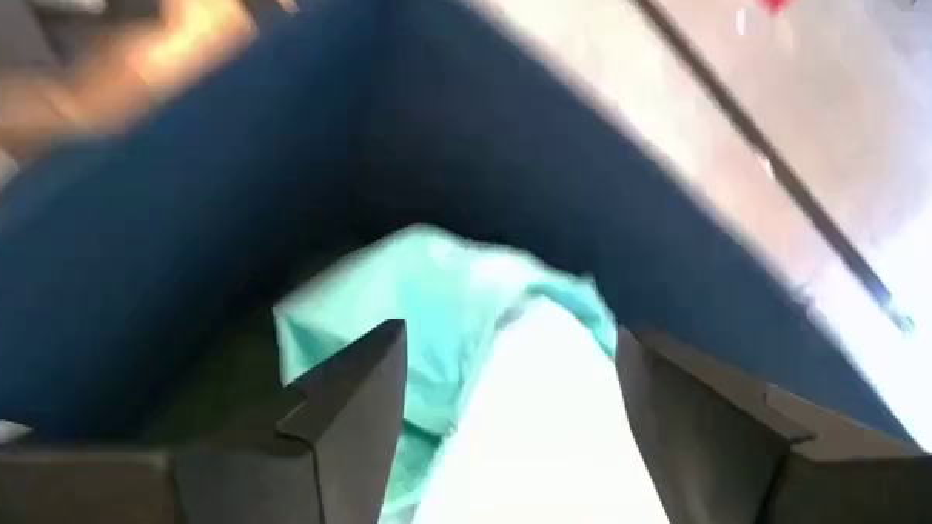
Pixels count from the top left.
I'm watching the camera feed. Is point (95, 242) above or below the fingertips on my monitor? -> above
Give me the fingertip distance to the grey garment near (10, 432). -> 22.7 cm
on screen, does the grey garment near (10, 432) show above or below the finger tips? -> below
